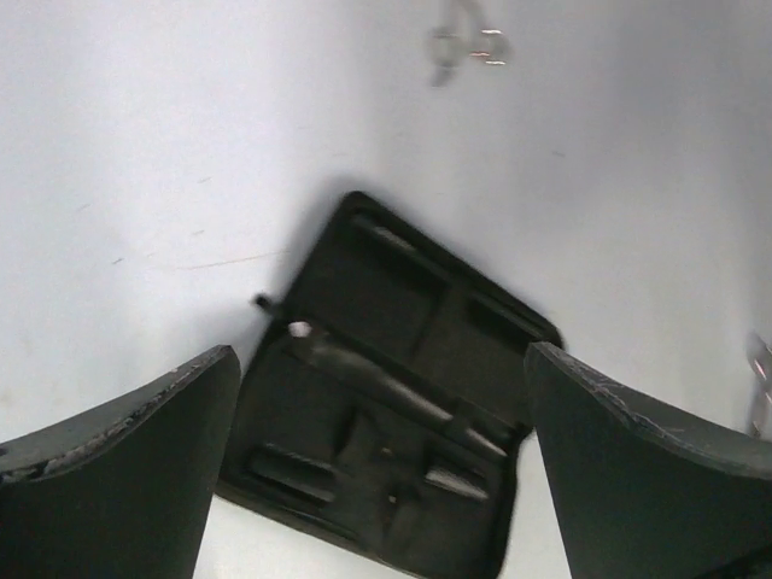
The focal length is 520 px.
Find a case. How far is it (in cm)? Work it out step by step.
Pixel: (401, 350)
Edges: (347, 548), (432, 240)
Size in the image = √((432 − 347)² + (548 − 240)²) = 320 px
True size ≈ 20.9 cm
Distance from the camera = focal length × true size ÷ size in the image = 520 × 20.9 ÷ 320 = 34.0 cm
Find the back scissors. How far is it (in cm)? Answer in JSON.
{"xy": [445, 48], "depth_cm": 39.1}
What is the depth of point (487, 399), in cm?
39.5
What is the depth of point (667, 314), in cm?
48.2
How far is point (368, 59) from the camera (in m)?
0.367
